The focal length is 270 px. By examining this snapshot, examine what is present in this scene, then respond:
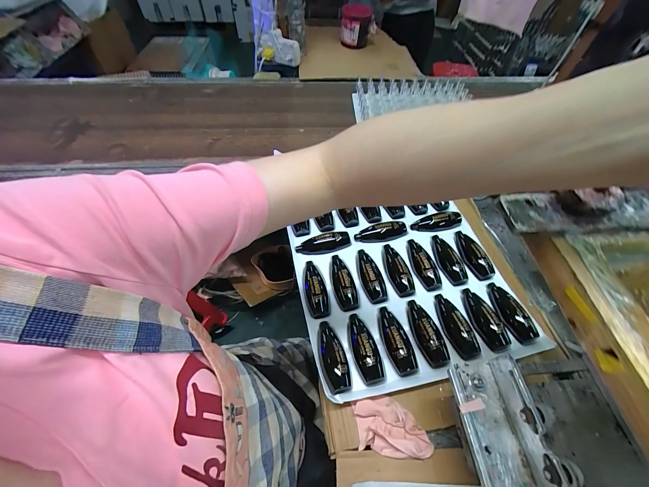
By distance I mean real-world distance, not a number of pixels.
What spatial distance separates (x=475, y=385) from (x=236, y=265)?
98.9 cm

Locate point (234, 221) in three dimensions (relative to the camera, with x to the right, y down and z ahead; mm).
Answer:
(-63, -16, 192)

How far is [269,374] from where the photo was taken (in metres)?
0.469

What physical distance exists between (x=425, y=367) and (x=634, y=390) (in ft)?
0.943

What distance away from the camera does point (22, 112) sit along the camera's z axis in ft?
3.099

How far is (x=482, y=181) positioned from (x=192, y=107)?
3.415ft

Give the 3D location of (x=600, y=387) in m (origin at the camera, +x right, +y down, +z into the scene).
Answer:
(0.283, 0.148, 0.281)

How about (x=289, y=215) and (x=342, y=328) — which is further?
(x=342, y=328)

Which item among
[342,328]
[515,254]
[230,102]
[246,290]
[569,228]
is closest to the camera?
[569,228]

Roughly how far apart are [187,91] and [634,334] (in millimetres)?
1196

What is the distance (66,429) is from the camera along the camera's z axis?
137 millimetres

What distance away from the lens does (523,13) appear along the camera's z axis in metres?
0.424

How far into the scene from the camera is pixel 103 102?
3.205ft

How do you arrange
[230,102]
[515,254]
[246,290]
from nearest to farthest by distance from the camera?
[515,254]
[230,102]
[246,290]

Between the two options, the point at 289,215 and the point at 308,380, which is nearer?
the point at 289,215

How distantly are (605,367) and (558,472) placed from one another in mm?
132

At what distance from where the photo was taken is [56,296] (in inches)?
5.57

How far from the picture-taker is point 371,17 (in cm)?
102.3

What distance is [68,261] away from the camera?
0.480ft

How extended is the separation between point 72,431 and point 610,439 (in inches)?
16.59

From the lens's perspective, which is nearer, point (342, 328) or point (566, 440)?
point (566, 440)

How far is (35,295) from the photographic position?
0.137 m

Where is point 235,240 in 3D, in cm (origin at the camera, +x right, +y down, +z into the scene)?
(-6.6, -0.3, 20.3)
